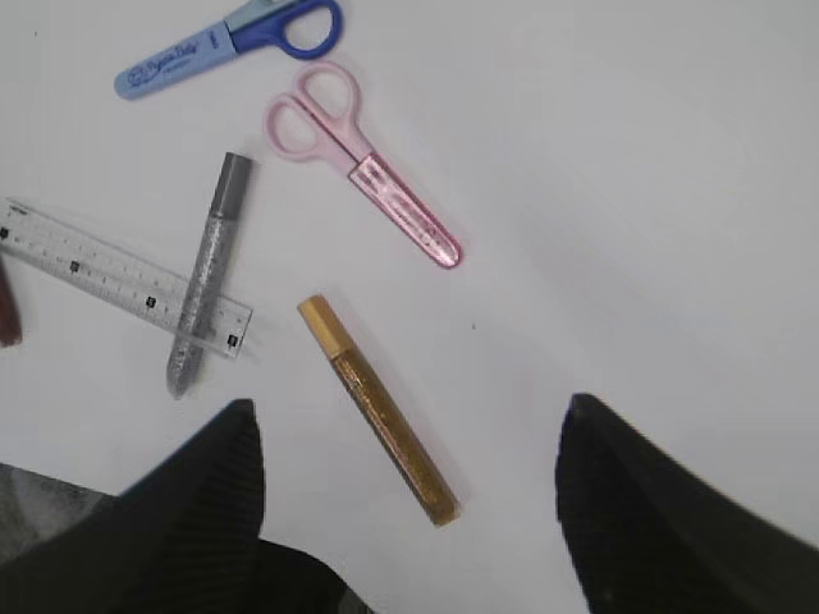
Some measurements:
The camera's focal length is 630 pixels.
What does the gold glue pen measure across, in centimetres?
1.7 cm.

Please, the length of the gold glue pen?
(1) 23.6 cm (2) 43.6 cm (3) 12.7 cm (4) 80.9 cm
3

